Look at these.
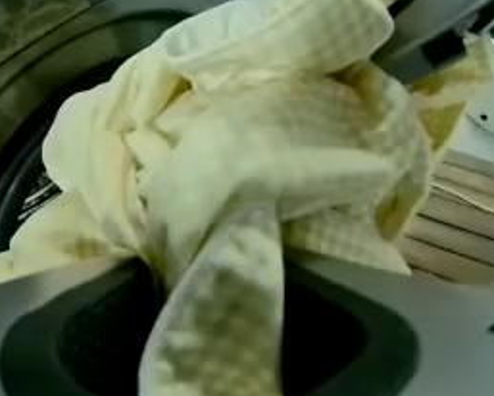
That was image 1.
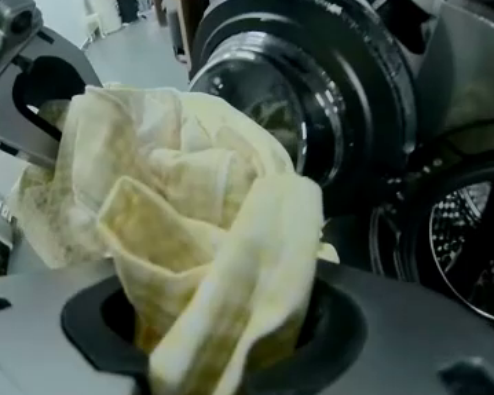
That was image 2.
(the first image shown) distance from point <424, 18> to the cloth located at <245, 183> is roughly 9.7 centimeters
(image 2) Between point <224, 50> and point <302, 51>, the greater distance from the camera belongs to point <224, 50>.
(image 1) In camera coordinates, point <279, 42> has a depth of 9.4 centimeters.
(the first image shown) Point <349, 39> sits 9.7 centimeters from the camera.
